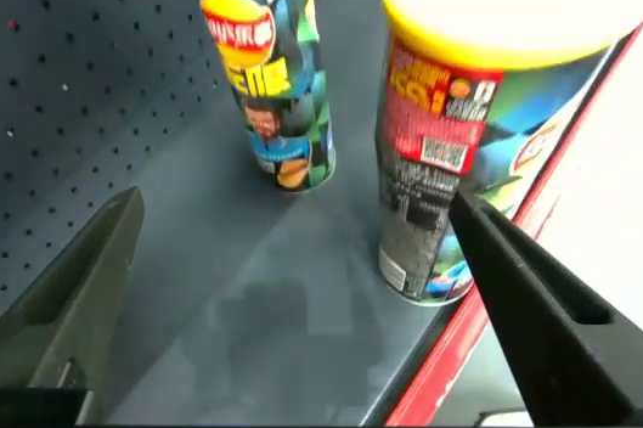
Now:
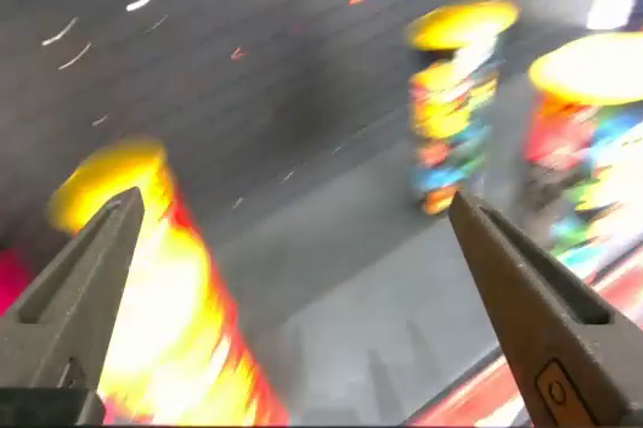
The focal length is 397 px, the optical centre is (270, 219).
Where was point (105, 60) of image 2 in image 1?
out of view
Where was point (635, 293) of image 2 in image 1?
hidden
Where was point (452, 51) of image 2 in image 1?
out of view
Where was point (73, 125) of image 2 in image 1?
out of view
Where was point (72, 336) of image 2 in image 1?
on the gripper
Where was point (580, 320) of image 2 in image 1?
on the gripper
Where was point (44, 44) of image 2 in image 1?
out of view
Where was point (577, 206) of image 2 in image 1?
hidden
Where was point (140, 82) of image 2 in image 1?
out of view
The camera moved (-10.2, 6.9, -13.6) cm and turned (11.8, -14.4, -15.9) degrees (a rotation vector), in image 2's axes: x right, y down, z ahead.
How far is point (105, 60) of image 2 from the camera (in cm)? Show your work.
Same point in image 1: out of view, so can't triangulate
Estimated depth ≈ 36.1 cm
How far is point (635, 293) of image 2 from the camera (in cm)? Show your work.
Same point in image 1: hidden, so can't triangulate
Estimated depth ≈ 33.2 cm
